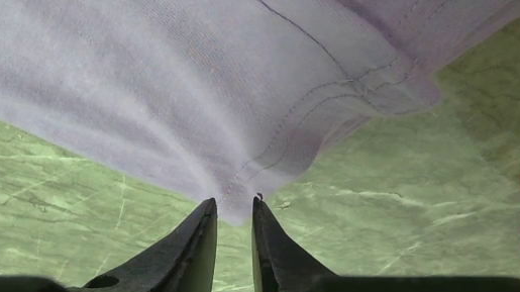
What's the forward offset of the lavender cloth near column 197, row 55 from the fingertips along the tool axis?
approx. 3.3 centimetres

What's the sideways correction so the jaws line up with the lavender cloth near column 197, row 55?
left by 1.2 centimetres

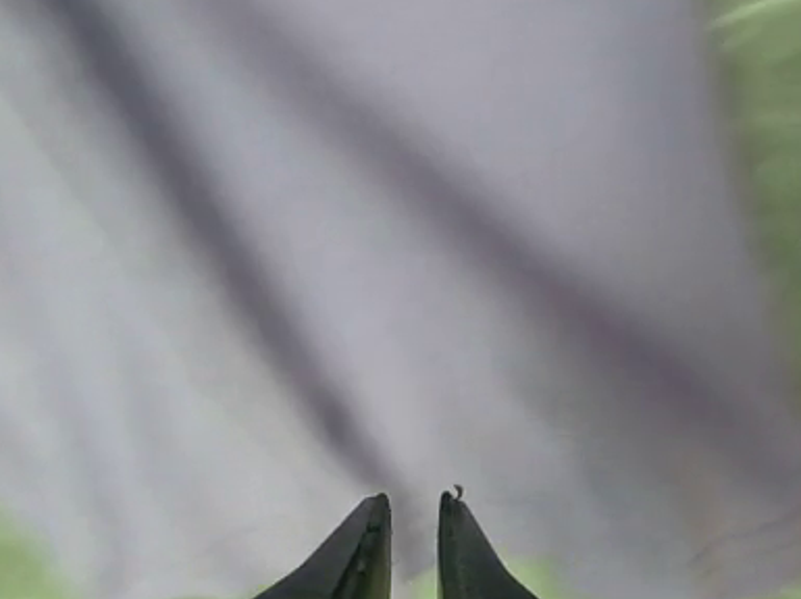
What's the forward offset of the lavender cloth near column 223, row 229 from the fingertips along the tool axis?
approx. 5.4 centimetres

What's the sideways correction so the jaws line up with the lavender cloth near column 223, row 229?
left by 3.9 centimetres

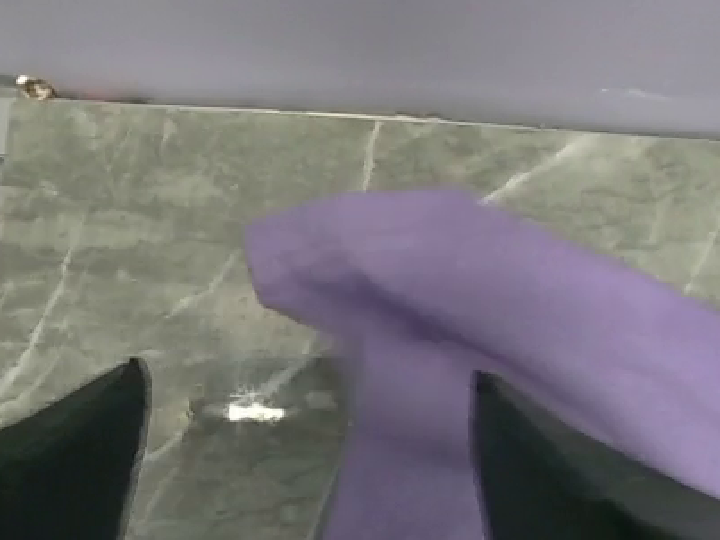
What's the forward offset of the lavender cloth near column 435, row 288 from the fingertips along the tool axis?
approx. 5.3 centimetres

What's the sideways correction so the jaws line up with the lavender cloth near column 435, row 288?
right by 3.4 centimetres

